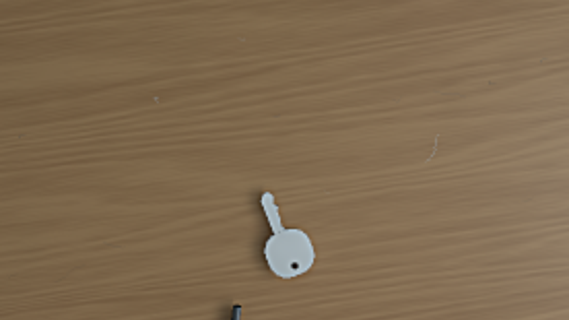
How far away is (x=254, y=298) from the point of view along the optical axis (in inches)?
12.30

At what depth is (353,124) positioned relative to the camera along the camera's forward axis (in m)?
0.31

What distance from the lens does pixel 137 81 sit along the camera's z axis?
0.30 m

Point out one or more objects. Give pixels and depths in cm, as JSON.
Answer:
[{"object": "key", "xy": [285, 244], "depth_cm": 30.7}]

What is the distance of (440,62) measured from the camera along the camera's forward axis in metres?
0.31
